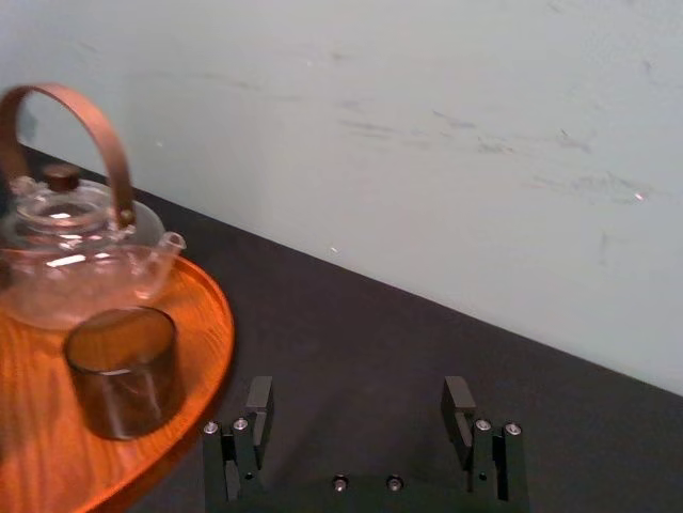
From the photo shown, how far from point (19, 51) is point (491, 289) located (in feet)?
2.648

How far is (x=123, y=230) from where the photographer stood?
1.102 ft

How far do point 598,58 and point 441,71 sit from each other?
118 mm

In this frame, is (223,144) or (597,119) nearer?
(597,119)

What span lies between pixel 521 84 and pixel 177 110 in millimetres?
419

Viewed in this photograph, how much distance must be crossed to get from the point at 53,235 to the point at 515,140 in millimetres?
384

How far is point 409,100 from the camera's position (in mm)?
388

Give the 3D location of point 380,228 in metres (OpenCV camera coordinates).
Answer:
(0.040, -0.038, 0.458)

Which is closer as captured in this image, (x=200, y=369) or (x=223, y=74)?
(x=200, y=369)

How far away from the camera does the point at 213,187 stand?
22.26 inches

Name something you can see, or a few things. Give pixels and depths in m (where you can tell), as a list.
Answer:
- glass (123, 369)
- round wooden tray (204, 322): 0.378 m

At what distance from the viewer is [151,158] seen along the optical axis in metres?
0.609

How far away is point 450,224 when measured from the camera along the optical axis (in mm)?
416

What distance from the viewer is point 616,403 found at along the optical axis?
1.133ft

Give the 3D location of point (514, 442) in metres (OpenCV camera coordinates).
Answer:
(0.060, 0.063, 0.146)

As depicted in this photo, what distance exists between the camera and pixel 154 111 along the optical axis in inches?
22.36

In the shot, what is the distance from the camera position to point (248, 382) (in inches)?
12.84

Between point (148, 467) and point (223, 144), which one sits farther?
point (223, 144)
